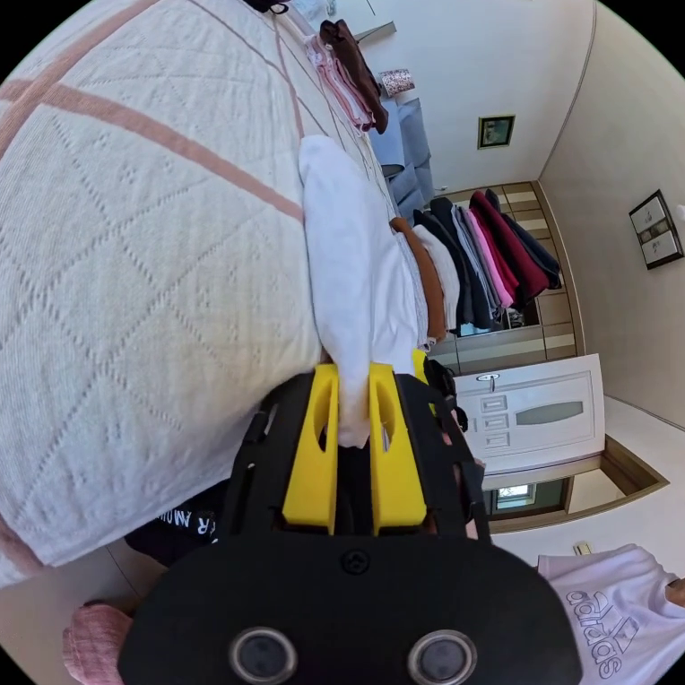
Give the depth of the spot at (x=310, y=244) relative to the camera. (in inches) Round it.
6 inches

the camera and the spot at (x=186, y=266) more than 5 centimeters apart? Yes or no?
Yes

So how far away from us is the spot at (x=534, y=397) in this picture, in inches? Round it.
73 inches

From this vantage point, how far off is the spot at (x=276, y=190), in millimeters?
129 millimeters

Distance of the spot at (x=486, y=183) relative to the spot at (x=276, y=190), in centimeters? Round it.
471 centimeters

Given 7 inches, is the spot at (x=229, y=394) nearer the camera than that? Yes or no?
Yes

